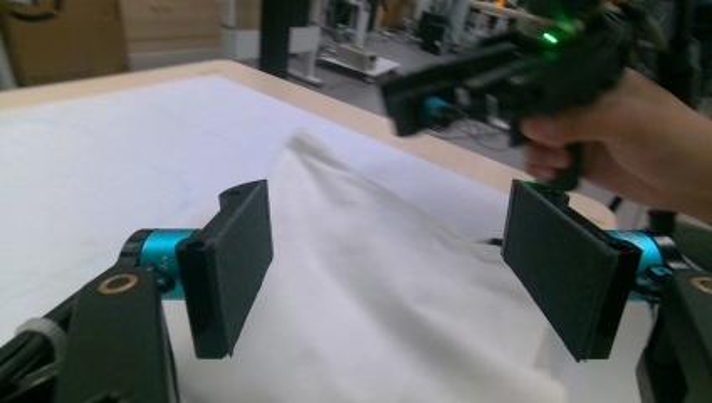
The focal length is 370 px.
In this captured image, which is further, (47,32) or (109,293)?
(47,32)

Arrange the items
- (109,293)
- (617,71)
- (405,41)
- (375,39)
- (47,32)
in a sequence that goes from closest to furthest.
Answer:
(109,293), (617,71), (47,32), (375,39), (405,41)

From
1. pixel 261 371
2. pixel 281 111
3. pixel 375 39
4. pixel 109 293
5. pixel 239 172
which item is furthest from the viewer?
pixel 375 39

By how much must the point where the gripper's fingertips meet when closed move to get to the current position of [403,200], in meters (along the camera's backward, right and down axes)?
(-0.195, 0.030, -0.003)

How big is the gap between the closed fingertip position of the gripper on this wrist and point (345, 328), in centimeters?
10.0

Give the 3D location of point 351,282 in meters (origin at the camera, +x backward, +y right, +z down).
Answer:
(-0.212, -0.003, 0.047)

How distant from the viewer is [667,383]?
0.067 m

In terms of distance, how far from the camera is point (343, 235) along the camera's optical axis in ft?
0.827

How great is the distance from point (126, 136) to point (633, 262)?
34.9 cm

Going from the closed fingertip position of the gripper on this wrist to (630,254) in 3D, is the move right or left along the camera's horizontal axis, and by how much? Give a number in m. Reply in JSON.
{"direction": "right", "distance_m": 0.042}

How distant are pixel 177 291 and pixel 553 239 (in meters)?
0.089

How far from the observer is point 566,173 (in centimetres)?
25.0

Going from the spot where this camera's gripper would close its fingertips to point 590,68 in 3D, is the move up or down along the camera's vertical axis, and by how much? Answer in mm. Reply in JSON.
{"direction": "up", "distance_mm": 68}

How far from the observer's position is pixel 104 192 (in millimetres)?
243

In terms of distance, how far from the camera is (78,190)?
9.42 inches

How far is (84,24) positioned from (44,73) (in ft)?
1.014

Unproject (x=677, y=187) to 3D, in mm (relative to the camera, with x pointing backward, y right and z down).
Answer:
(-204, 182, -8)

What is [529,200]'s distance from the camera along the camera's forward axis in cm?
9.9

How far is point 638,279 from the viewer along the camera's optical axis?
0.253 ft

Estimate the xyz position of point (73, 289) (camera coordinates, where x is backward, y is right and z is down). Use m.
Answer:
(-0.180, -0.141, 0.044)

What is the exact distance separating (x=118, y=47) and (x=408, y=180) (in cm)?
229.5

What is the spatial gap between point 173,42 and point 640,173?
2.983 metres

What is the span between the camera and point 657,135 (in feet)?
0.620

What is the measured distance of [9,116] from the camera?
0.295 meters

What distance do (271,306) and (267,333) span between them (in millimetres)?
15

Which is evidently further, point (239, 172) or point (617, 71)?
point (239, 172)

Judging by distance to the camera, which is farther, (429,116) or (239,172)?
(239,172)
